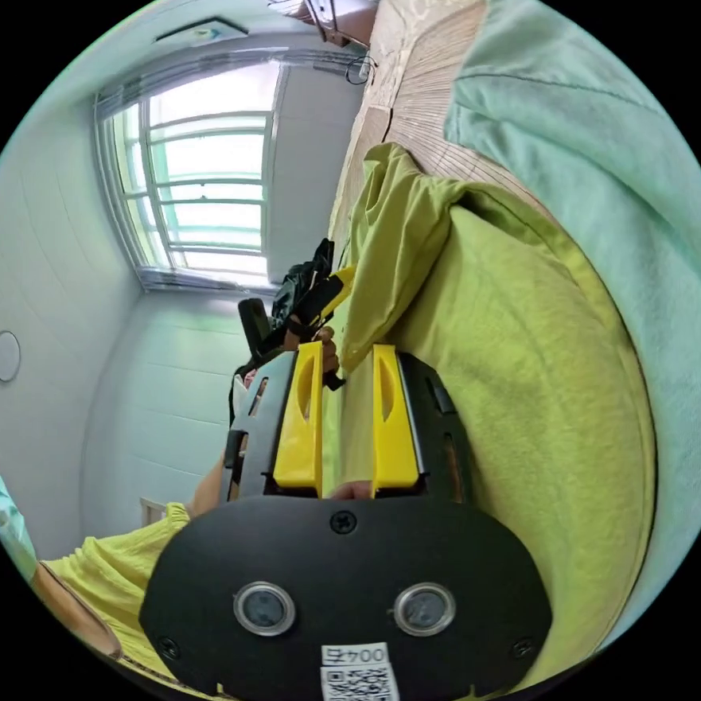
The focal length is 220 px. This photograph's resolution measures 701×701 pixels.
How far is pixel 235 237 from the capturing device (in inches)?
92.02

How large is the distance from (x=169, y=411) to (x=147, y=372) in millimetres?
683

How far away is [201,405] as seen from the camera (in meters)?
2.214

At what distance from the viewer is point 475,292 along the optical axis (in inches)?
3.65

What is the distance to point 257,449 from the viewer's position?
6.6 centimetres

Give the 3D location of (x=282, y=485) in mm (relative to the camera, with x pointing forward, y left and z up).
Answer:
(59, 21, -42)

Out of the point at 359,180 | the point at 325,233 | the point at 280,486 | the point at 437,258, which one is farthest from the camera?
the point at 325,233

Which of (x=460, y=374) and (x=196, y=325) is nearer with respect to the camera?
(x=460, y=374)

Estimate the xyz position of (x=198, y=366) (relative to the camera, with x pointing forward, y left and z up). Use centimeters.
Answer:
(240.8, 191.9, -19.3)

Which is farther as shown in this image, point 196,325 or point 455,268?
point 196,325

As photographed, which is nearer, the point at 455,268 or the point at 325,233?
the point at 455,268

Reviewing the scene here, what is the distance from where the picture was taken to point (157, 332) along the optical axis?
2.432 m

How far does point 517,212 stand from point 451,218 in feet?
0.145

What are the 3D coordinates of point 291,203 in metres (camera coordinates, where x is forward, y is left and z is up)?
(1.919, 0.589, 1.492)

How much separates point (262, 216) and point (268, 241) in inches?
12.46

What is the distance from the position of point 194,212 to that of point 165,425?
2.539m

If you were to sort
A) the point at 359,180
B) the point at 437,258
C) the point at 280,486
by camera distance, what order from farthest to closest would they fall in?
1. the point at 359,180
2. the point at 437,258
3. the point at 280,486

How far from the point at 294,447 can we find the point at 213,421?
272.5cm

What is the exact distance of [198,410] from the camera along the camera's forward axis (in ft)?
7.145

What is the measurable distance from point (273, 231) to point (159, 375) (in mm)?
2291

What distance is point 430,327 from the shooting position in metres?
0.131

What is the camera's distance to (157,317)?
252.4cm

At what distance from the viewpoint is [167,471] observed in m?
1.748
